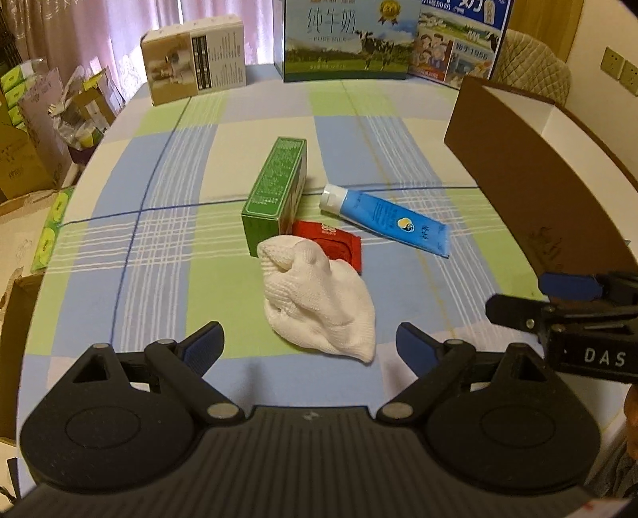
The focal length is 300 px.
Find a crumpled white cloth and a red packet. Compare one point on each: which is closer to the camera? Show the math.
Crumpled white cloth: at (319, 303), depth ≈ 18.4 cm
Red packet: at (331, 242), depth ≈ 24.6 cm
Comparison: 18.4 < 24.6
Closer to the camera: crumpled white cloth
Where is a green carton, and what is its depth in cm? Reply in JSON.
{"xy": [275, 190], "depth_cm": 23.4}
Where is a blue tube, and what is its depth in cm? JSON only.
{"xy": [387, 219], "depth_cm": 28.2}
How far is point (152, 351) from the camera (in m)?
0.08
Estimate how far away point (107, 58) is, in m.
0.95
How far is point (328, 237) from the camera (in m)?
0.25
